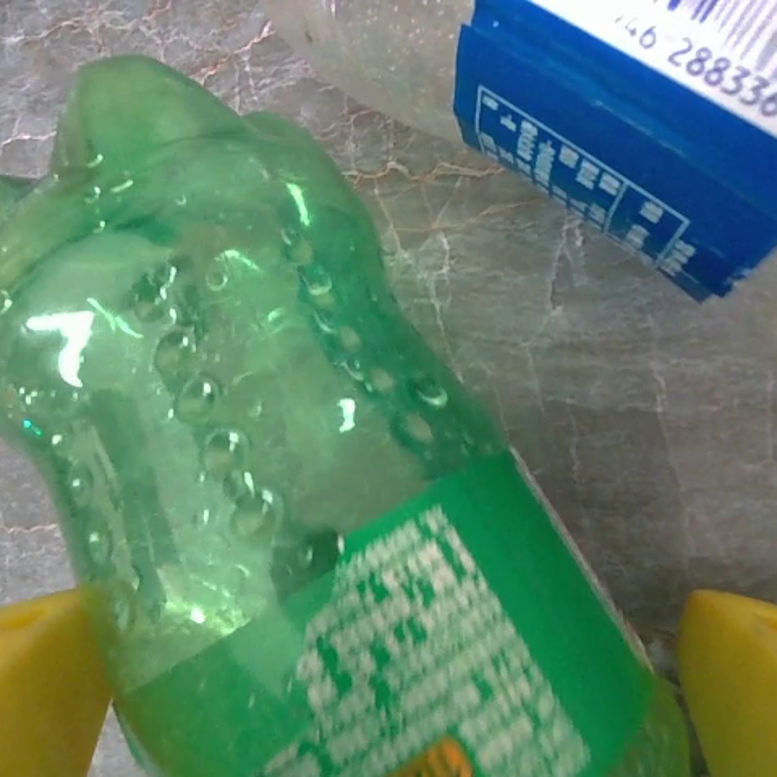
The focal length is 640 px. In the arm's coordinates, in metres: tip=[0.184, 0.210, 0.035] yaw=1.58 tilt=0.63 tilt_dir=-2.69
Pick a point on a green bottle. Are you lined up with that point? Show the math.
Green bottle: pixel (275, 488)
Where the gripper would land if it went straight down: (399, 621)
Gap right in the image ≈ -0.005 m
Gap up in the image ≈ 0.021 m
Image right, in the arm's axes = (cos(yaw), sin(yaw)) = (cos(1.58), sin(1.58)) = (-0.009, 1.000)
Image up, in the arm's axes = (-sin(yaw), cos(yaw)) = (-1.000, -0.009)
Move = gap right · image right + gap up · image up = -0.005 · (-0.009, 1.000) + 0.021 · (-1.000, -0.009) = (-0.021, -0.005) m
New position = tip + move = (0.184, 0.210) + (-0.021, -0.005) = (0.163, 0.205) m
Distance to move = √((-0.021)² + (-0.005)²) = 0.022 m
Lined up (within 0.02 m)? 0.022 ≥ 0.02, so no
